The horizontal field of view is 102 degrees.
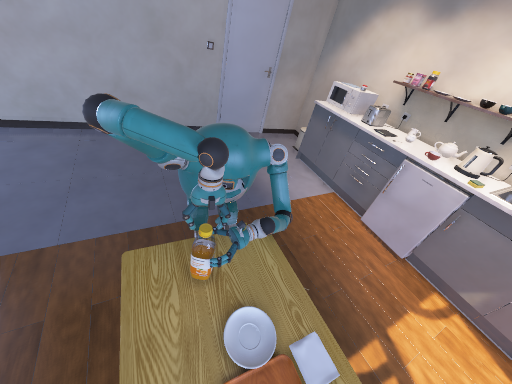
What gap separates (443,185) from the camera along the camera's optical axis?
1.688 metres

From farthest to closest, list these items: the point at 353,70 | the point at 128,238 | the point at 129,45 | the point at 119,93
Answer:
the point at 353,70
the point at 119,93
the point at 129,45
the point at 128,238

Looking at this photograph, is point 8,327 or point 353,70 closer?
point 8,327

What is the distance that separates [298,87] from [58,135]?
11.525 feet

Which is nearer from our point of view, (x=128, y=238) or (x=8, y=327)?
(x=8, y=327)

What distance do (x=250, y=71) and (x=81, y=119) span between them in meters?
2.374

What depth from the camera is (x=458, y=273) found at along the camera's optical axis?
5.560ft

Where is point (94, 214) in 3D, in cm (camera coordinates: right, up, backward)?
(-135.0, -18.8, -174.1)

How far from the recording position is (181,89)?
291.2 cm

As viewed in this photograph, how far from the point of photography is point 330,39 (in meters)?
3.233

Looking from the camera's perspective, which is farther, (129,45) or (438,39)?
(129,45)

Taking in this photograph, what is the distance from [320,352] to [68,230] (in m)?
1.886

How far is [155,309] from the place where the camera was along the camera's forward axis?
0.637 m

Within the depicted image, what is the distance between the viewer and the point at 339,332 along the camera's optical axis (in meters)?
1.423

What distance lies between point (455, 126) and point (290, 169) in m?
1.801

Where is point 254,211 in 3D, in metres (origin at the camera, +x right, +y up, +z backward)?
(-0.016, -0.205, -2.188)

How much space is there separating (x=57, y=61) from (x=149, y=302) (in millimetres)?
2987

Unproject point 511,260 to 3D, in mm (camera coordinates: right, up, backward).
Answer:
(1758, -471, -1432)

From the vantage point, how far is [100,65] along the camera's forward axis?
241.1cm

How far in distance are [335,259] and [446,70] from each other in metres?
2.168

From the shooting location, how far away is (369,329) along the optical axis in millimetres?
1482

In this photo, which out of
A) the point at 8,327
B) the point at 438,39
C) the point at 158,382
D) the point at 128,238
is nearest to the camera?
the point at 158,382

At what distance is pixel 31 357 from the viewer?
1023 millimetres
